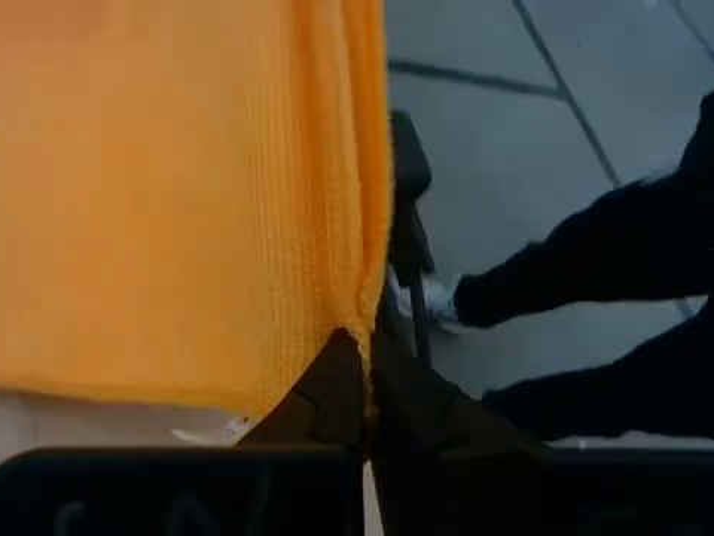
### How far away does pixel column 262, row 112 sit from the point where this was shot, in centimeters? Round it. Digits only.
15

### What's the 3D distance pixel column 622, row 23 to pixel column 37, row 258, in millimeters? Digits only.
2830

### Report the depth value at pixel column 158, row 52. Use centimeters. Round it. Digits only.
21

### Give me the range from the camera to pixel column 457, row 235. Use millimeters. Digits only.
1385

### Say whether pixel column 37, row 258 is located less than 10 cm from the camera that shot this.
No

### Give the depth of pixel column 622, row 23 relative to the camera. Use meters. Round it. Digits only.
2.37

